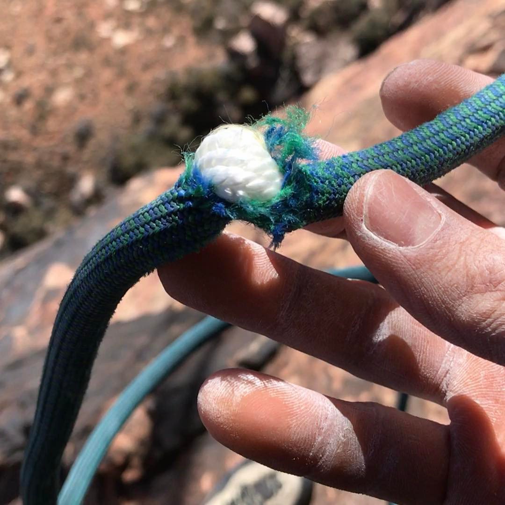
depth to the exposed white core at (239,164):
11 cm.
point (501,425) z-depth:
14 cm.
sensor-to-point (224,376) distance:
13 cm.
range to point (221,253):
13 cm.
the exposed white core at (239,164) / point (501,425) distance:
8 cm.
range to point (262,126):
12 cm.
